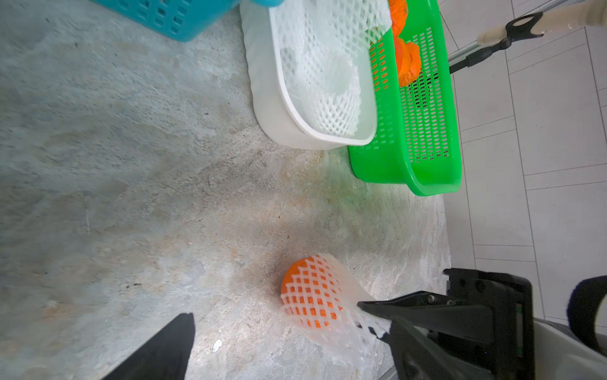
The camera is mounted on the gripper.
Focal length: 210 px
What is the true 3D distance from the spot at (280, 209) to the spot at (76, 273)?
163 millimeters
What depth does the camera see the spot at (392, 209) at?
416 millimeters
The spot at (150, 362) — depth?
64 millimeters
